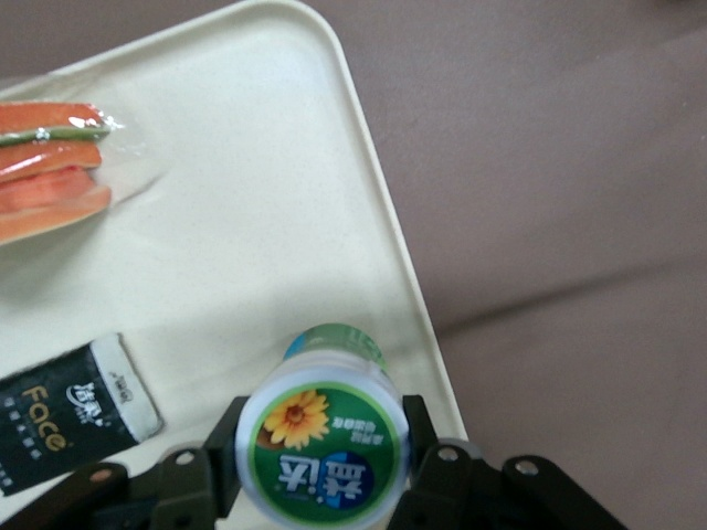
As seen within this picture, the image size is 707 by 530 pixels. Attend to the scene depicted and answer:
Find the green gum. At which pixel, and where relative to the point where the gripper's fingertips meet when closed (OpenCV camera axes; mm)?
(319,449), offset (-2, 2, -27)

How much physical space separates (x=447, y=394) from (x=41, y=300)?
214 millimetres

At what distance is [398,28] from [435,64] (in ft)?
0.08

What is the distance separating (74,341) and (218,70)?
0.16m

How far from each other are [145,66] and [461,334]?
0.20m

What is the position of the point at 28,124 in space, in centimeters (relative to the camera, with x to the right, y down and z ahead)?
(-13.5, -5.8, 17.2)

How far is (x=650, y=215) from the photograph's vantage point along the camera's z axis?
0.21 m

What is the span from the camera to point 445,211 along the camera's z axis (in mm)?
210

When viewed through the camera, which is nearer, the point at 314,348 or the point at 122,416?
the point at 314,348

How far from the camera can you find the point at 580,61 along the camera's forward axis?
0.20 m

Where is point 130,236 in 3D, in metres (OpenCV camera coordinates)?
(-0.114, -0.015, 0.213)

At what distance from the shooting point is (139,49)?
0.20 metres

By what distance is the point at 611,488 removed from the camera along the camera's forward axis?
22.3 cm

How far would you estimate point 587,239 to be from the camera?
0.687ft

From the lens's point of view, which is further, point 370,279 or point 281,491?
point 370,279

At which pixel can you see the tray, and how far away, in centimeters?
(265, 165), 20.7 centimeters

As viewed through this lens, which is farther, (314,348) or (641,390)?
(641,390)

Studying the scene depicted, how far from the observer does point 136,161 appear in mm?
208

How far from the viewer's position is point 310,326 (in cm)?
21.5
